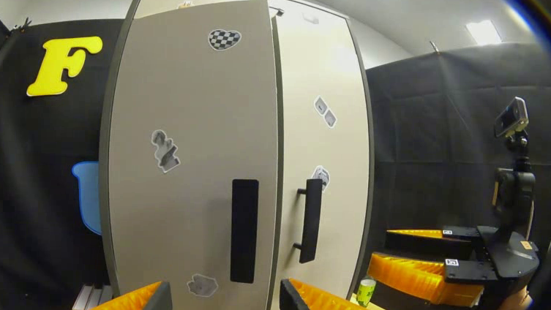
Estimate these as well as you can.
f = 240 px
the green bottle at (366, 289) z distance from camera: 65 centimeters
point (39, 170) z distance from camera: 51 centimeters
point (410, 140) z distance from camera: 107 centimeters
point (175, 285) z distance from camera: 30 centimeters
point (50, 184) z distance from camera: 54 centimeters
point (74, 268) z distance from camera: 55 centimeters
